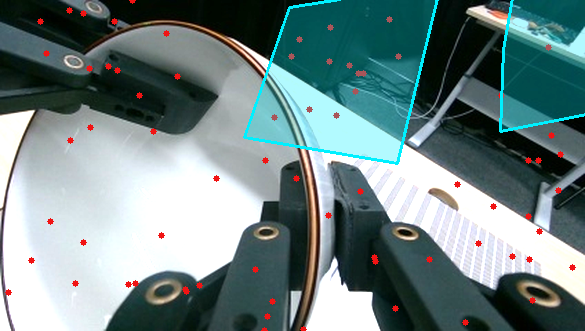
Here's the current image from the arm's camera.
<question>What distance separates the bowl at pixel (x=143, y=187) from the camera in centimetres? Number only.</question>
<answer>14.0</answer>
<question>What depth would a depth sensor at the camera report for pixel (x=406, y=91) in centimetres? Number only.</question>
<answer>225.6</answer>
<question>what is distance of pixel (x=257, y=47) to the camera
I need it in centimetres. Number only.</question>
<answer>172.3</answer>
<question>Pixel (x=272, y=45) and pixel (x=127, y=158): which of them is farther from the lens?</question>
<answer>pixel (x=272, y=45)</answer>
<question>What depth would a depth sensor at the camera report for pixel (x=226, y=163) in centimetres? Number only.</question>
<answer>12.9</answer>
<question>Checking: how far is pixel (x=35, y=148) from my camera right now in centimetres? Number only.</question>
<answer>11.9</answer>
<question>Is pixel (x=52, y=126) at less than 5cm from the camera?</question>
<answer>No.</answer>
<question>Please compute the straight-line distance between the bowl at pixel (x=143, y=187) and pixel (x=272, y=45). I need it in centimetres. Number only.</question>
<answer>173.1</answer>
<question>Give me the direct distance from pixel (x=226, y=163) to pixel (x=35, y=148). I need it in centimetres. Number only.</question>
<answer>7.6</answer>
